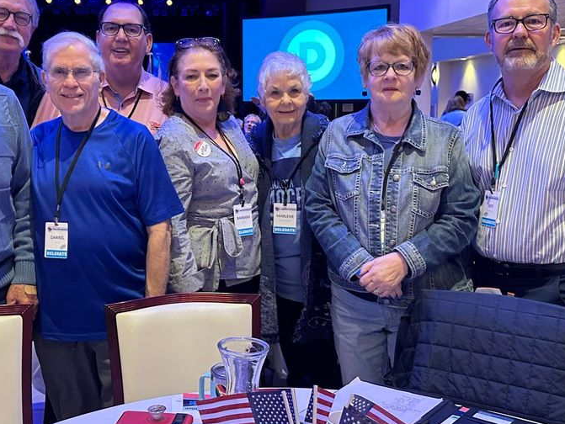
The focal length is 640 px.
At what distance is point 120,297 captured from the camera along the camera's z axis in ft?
7.15

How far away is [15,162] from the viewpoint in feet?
6.91

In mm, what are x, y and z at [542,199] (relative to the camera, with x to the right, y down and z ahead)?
(828, -43, 2144)

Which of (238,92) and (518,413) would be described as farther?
(238,92)

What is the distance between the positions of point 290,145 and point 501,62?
0.87m

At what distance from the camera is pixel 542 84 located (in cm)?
219

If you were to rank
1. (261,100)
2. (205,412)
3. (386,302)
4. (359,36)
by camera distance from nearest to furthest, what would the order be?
1. (205,412)
2. (386,302)
3. (261,100)
4. (359,36)

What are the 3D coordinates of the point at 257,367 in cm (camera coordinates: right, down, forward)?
(-5, 29, 122)

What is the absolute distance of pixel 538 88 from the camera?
2189 mm

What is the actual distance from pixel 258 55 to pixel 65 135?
23.6 ft

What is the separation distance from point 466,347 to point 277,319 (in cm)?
98

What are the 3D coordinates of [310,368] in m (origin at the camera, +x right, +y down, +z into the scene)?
(0.12, 0.71, 2.97)

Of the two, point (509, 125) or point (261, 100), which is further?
point (261, 100)

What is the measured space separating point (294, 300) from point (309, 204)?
0.48 m

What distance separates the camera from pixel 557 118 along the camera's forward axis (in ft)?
7.06

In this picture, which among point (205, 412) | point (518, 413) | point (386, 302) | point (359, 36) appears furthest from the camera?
point (359, 36)

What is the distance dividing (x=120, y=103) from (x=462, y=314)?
6.28ft

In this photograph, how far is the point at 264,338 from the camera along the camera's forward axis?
2617mm

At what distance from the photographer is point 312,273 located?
261cm

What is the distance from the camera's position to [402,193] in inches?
86.3

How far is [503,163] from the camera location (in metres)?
2.23

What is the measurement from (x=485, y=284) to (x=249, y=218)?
879 mm

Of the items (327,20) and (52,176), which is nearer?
(52,176)
